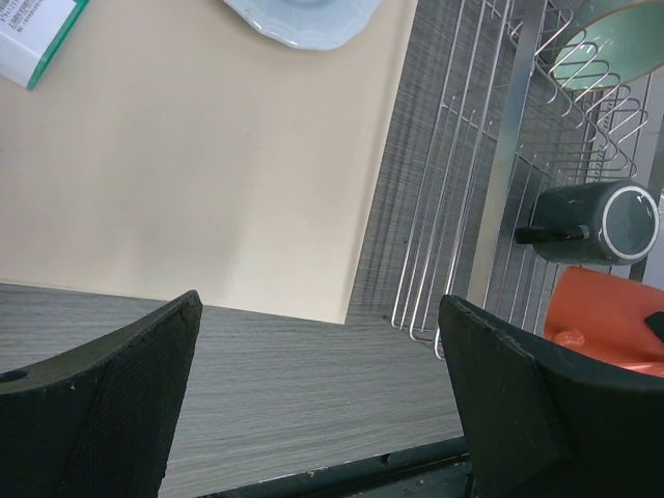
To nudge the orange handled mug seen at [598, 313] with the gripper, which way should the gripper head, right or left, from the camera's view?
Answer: Right.
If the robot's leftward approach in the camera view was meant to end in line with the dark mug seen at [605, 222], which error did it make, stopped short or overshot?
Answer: Overshot.
